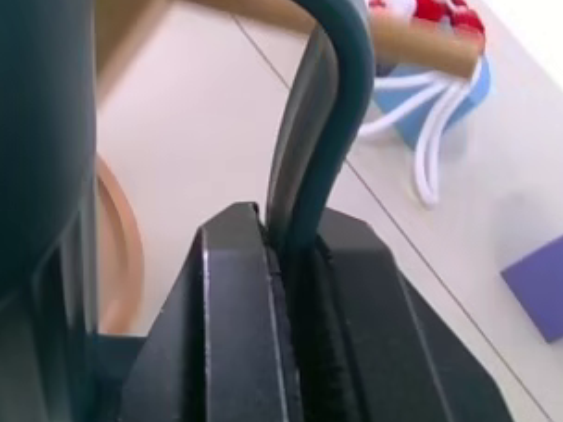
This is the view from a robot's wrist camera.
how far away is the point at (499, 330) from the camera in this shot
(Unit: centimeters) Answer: 42.5 centimeters
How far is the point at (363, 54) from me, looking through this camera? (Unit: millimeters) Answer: 68 millimeters
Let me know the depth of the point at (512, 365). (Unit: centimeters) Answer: 41.4 centimeters
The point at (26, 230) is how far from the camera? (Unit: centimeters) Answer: 7.4 centimeters
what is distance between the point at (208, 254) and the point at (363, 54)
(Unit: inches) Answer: 1.0 inches
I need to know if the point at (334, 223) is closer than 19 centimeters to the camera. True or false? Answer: true
